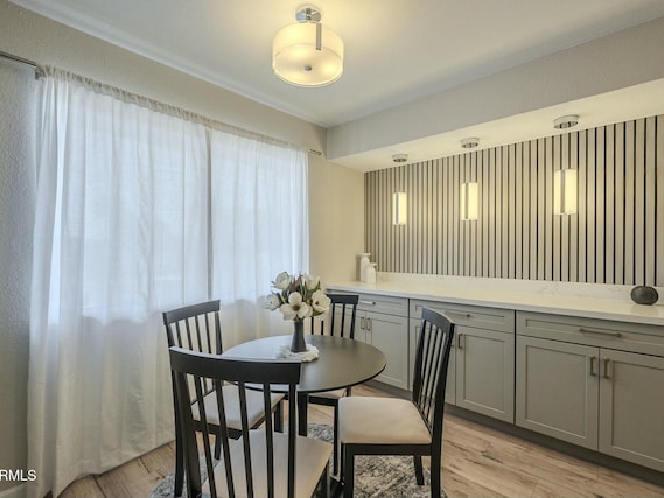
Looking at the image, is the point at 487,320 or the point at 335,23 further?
the point at 487,320

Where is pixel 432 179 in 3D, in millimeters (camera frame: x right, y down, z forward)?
(1026, -720, 3519)

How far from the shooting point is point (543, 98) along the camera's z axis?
2.24 meters

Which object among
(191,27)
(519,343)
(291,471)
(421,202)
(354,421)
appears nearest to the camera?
(291,471)

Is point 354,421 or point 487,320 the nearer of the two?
point 354,421

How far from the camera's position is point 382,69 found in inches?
95.1

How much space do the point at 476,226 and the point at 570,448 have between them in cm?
180

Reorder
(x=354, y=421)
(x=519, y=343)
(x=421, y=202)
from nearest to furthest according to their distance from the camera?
(x=354, y=421) < (x=519, y=343) < (x=421, y=202)

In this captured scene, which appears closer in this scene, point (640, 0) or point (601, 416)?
point (640, 0)

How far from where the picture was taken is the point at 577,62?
211cm

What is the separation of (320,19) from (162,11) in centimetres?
85

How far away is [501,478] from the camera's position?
1989 millimetres

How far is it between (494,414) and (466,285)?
1170mm

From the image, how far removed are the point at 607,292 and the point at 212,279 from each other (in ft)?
9.58

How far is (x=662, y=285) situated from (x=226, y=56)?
331 centimetres

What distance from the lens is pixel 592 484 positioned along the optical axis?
1.96 meters

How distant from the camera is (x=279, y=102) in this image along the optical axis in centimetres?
294

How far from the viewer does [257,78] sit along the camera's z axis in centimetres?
255

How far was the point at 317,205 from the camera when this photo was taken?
3435 mm

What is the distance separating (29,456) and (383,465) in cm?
190

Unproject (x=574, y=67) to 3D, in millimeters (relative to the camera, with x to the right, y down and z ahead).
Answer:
(1484, -1116, 2117)

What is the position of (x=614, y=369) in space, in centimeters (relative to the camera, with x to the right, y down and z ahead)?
(167, 71, 205)

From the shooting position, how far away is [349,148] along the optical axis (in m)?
3.35
